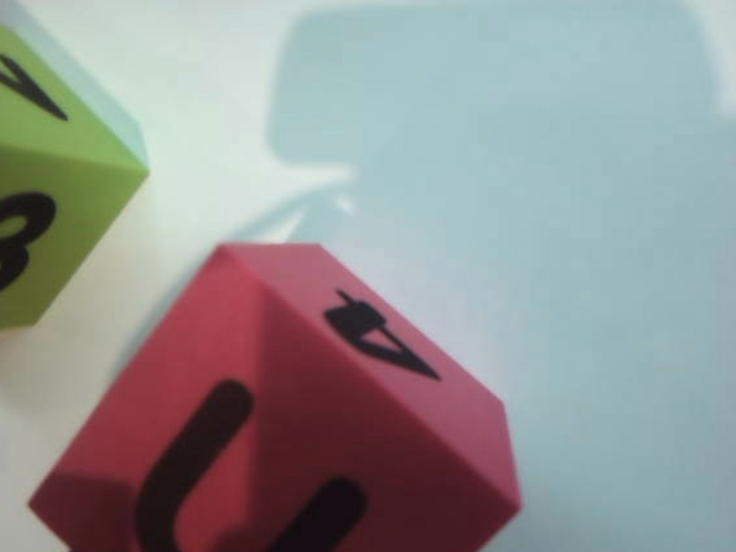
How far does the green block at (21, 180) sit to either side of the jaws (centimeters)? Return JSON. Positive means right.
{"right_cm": -4.8}
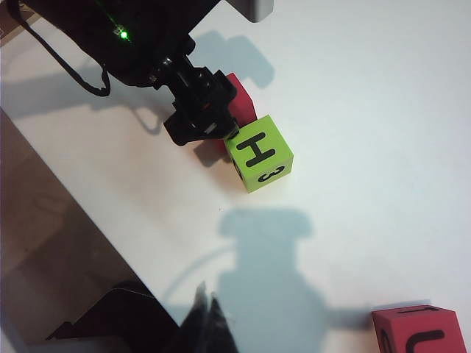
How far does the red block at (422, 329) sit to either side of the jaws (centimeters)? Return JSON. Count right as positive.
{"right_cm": 14.7}
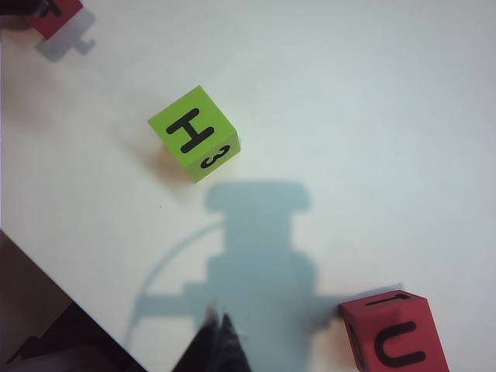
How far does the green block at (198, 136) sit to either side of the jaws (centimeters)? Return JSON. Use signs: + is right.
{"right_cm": -3.7}
